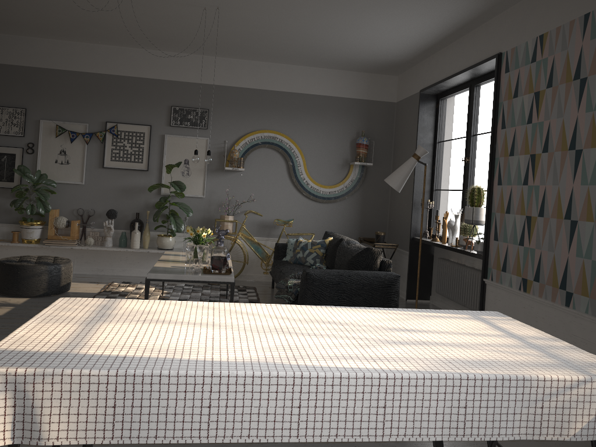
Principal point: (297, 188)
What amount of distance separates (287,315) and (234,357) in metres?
0.55

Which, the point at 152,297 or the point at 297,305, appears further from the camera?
the point at 152,297

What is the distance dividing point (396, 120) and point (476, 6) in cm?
283

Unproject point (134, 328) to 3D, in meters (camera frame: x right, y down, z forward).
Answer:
(-0.53, 0.45, 1.67)

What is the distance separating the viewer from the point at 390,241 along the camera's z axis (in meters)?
7.20

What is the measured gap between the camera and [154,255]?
6.84 m

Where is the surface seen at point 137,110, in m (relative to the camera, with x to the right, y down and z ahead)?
(-2.13, -1.03, 6.80)

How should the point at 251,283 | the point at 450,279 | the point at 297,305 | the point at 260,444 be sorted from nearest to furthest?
the point at 297,305 < the point at 260,444 < the point at 450,279 < the point at 251,283

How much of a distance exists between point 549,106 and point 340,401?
3312 millimetres

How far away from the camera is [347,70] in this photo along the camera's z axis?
7.20 m

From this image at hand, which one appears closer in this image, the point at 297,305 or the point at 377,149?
the point at 297,305

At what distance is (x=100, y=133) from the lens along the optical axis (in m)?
6.69

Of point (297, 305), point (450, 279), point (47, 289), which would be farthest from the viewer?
point (450, 279)

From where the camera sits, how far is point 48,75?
261 inches

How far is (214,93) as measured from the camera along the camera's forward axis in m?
6.96

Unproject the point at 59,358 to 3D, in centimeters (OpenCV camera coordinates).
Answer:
(-62, 45, 135)

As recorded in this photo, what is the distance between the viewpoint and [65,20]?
5769mm

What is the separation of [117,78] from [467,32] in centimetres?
436

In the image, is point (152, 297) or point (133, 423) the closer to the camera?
point (133, 423)

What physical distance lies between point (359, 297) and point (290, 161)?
9.88 feet

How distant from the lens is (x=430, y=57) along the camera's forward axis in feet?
20.4

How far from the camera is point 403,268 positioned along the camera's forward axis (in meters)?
6.63

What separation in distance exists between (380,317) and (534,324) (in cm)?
239
